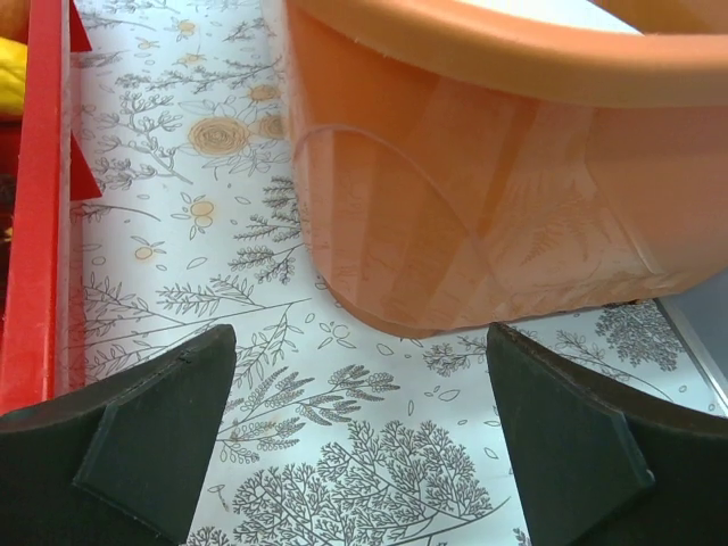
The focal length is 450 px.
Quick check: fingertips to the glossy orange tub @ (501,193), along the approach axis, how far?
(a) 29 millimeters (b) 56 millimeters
a
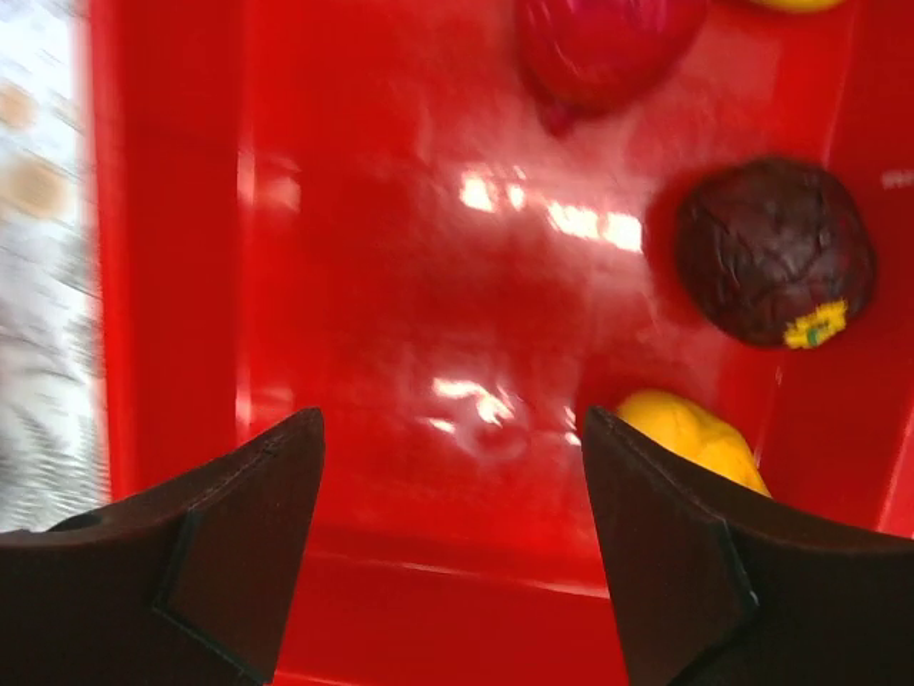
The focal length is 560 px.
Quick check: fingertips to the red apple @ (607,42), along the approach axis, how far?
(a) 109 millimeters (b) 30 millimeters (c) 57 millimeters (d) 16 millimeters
a
